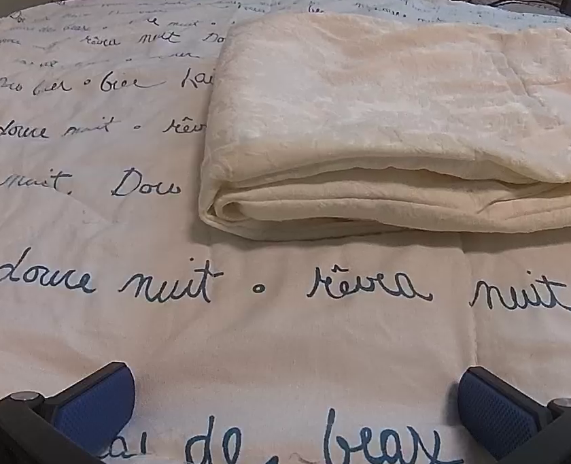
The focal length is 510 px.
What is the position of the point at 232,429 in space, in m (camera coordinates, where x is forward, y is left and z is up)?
(0.128, 0.014, -0.052)

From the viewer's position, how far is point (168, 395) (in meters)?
0.137

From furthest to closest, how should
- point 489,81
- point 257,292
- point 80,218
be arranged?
point 489,81
point 80,218
point 257,292

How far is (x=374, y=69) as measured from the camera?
290 millimetres

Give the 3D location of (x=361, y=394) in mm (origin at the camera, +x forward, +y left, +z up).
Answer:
(138, -22, -46)

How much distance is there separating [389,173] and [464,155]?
0.029 m

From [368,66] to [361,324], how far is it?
0.614ft

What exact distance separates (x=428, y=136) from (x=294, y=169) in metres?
0.052

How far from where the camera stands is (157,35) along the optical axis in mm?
469

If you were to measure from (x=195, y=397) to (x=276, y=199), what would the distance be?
0.254 ft

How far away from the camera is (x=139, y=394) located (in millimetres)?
137

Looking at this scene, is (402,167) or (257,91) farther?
(257,91)

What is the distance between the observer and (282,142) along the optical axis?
0.594 feet

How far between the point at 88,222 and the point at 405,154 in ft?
0.433

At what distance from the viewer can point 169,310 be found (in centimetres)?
16.5

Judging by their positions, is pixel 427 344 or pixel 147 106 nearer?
pixel 427 344

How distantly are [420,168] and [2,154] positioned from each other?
231mm

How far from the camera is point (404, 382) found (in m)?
0.141

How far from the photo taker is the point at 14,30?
515 mm

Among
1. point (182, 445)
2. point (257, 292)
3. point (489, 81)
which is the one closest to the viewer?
point (182, 445)

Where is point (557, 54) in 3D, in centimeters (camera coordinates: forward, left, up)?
(30.0, -18.5, 12.5)

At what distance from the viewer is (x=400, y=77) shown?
0.285 metres

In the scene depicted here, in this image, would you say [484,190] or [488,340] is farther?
[484,190]
